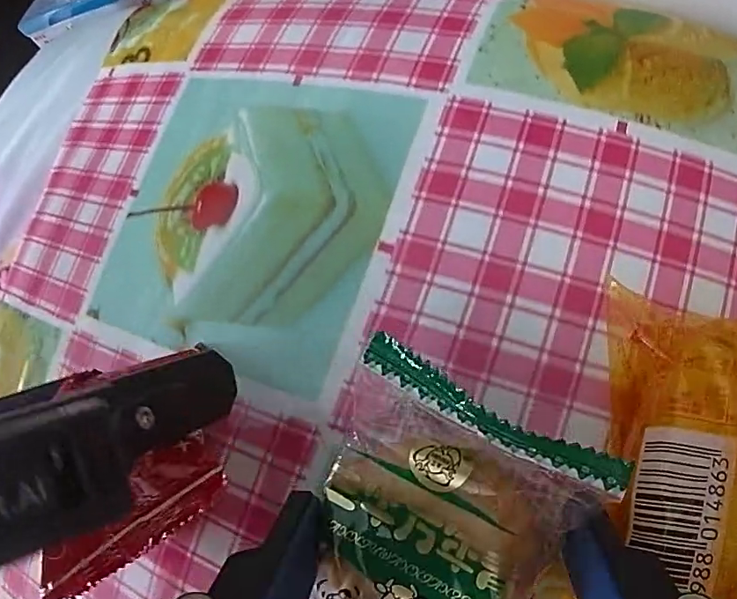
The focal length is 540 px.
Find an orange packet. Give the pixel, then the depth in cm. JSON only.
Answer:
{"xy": [701, 434], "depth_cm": 13.2}

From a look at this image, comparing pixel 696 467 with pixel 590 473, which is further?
pixel 696 467

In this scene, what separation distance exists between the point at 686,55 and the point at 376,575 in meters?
0.207

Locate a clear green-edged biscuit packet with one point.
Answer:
(427,532)

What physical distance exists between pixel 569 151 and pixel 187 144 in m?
0.152

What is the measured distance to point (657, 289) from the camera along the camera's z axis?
0.495 feet

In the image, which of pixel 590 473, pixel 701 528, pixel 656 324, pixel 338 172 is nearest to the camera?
pixel 590 473

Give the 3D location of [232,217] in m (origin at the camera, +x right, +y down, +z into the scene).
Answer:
(-0.051, -0.031, 0.199)

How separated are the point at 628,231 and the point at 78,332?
0.697ft

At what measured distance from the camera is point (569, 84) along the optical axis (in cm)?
17.7

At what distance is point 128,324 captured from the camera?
0.199 m

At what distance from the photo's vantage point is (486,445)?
97mm

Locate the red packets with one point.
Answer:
[136,522]

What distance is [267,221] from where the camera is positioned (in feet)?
0.636

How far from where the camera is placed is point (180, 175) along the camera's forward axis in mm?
212

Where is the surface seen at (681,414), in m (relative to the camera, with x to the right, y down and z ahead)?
(0.091, 0.032, 0.136)

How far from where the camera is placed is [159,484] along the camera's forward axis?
14.3cm

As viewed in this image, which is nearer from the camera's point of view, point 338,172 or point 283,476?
point 283,476

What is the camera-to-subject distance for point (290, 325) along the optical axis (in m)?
0.180
